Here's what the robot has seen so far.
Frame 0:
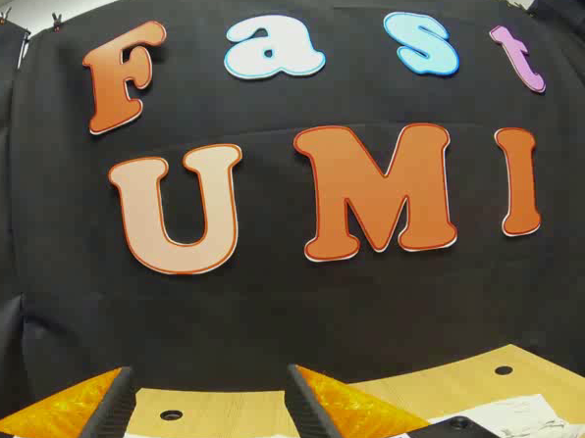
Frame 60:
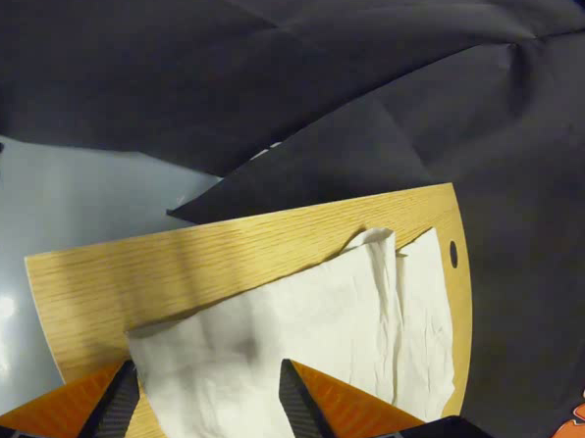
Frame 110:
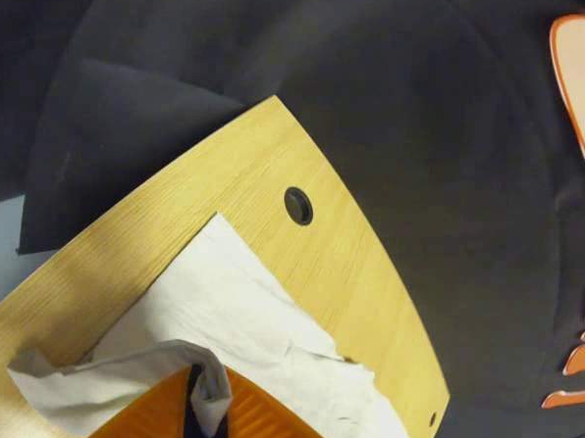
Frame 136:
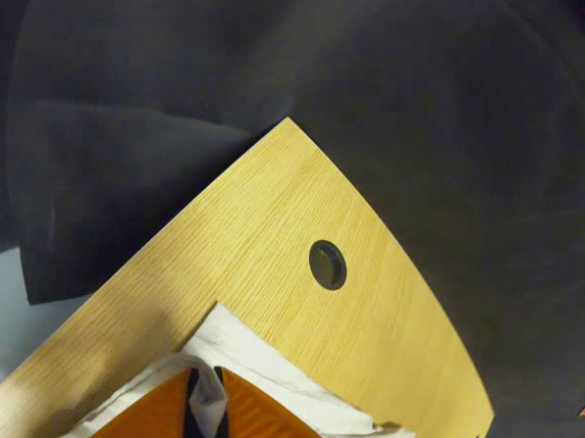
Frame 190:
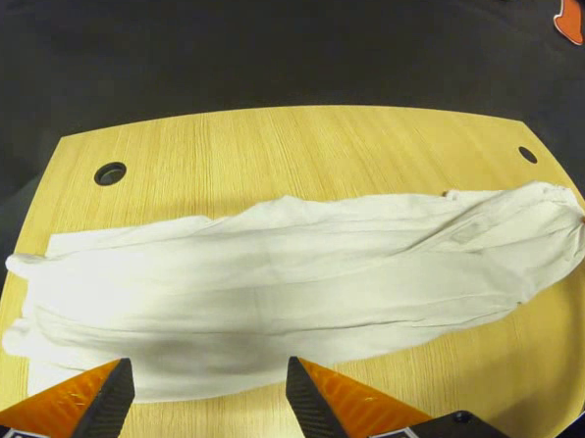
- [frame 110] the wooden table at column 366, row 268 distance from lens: 50.6 cm
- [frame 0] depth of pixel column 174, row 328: 68.4 cm
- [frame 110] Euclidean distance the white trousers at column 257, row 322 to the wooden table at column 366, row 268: 26.2 cm
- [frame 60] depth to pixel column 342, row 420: 8.6 cm
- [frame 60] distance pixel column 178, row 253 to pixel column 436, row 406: 49.3 cm
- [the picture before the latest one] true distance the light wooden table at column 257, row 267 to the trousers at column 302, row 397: 15.9 cm
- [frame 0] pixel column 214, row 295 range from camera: 68.1 cm
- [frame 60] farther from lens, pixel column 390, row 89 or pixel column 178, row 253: Pixel column 390, row 89
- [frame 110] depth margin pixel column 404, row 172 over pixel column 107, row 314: 28.4 cm
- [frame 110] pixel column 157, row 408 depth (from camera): 8.4 cm
